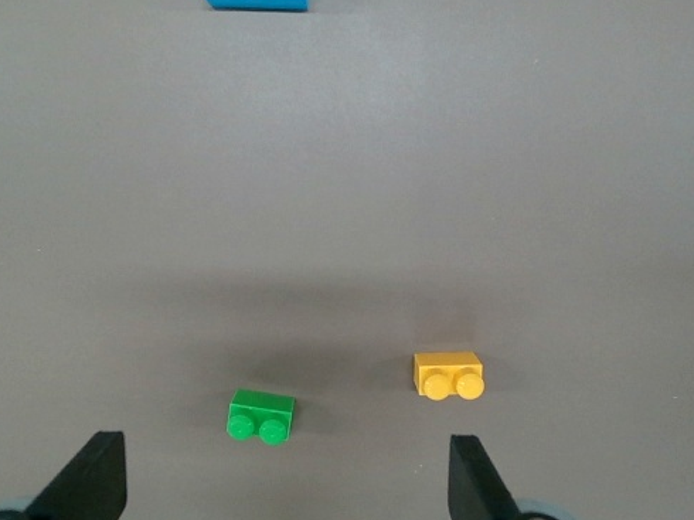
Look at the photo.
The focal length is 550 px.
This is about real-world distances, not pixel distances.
Going straight from the spot at pixel (312, 437) to the spot at pixel (16, 281) covers 35.1 centimeters.
The straight-line distance between the spot at pixel (48, 94) and the spot at pixel (61, 441) is 36.6 centimeters.
The estimated distance from the spot at pixel (72, 87) to the spot at pixel (679, 159) is 60.4 centimeters.
Relative to the camera, the spot at pixel (48, 94) sits at a depth of 52.0 centimeters.
